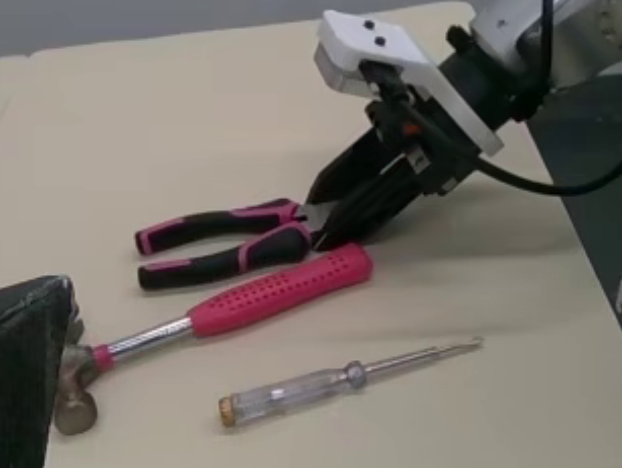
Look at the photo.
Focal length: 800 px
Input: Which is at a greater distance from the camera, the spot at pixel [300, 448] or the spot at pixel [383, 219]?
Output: The spot at pixel [383, 219]
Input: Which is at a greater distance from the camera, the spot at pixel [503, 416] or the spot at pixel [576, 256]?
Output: The spot at pixel [576, 256]
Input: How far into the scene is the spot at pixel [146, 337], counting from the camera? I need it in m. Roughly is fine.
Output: About 0.39 metres
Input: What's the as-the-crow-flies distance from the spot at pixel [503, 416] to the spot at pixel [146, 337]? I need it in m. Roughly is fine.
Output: About 0.17 metres
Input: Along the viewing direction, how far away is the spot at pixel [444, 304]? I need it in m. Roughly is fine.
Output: About 0.41 metres
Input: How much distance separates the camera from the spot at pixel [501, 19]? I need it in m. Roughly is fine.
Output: About 0.39 metres
